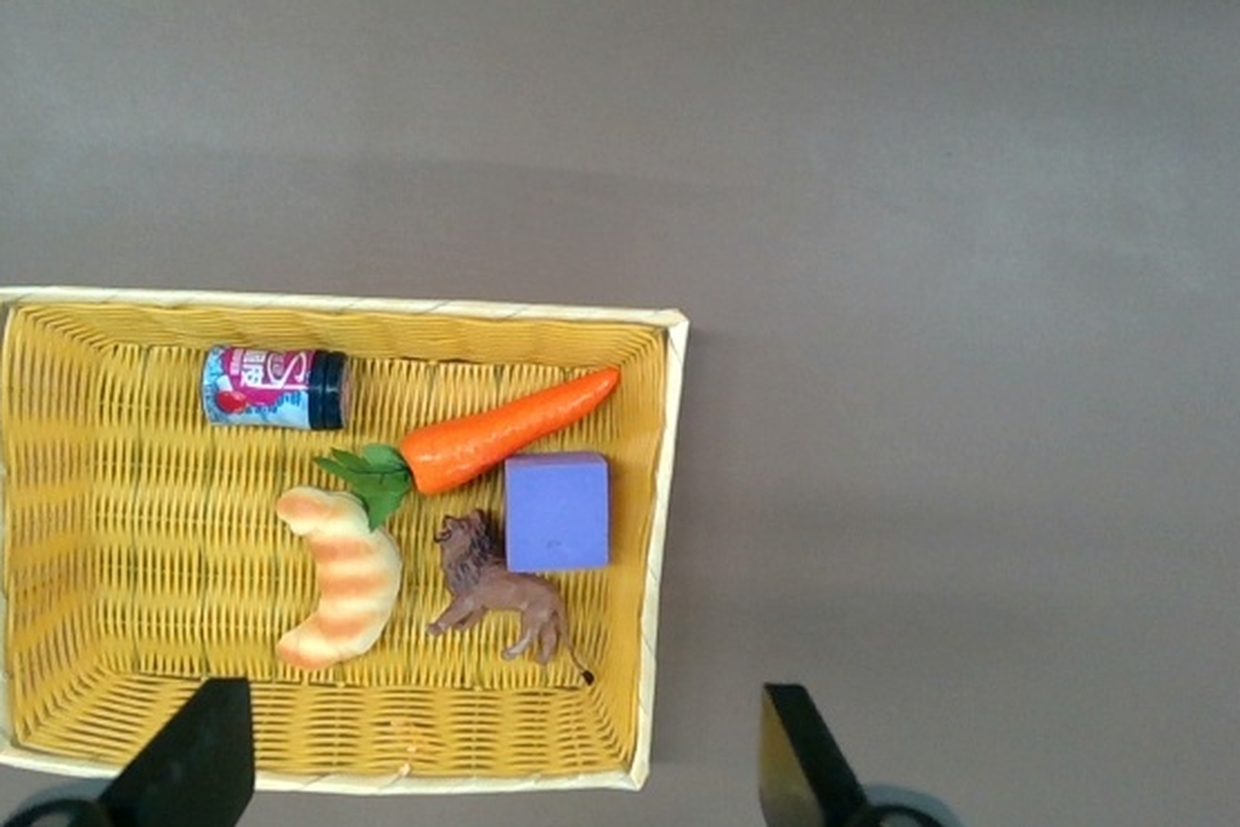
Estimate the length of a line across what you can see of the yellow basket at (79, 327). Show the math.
Real size ≈ 28.5 cm
Edge pixels: (317, 787), (335, 304)
Apparent size = √((335 - 317)² + (787 - 304)²) = 483 px
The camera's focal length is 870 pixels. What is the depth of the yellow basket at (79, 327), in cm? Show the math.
Distance from the camera = focal length · real size / apparent size = 870 · 28.5 / 483 = 51.3 cm
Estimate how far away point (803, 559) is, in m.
0.58
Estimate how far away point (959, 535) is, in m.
0.59
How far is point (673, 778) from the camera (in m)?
0.59
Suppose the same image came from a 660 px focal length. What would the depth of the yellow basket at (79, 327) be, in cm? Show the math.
Distance from the camera = focal length · real size / apparent size = 660 · 28.5 / 483 = 38.9 cm
